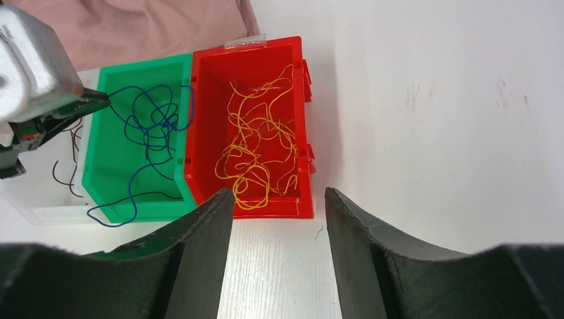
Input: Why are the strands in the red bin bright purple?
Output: They aren't purple; they're yellow.
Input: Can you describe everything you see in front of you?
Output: I see a red bin holding tangled yellow strands beside a green bin with dark blue strands, all on a white surface. A white and black robotic gripper is at the left, over the green bin with a dark blue strand by its tip, and a pinkish cloth lies at the top left. Two black fingers of my own gripper show at the bottom.
Input: What is the depth value of the red bin near (302, 100)? In inches, please. Reply in plain English.
Output: I'd estimate 10.7 in.
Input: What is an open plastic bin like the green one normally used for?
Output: Storing or sorting small items.
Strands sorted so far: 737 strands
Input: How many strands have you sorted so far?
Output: 737 strands
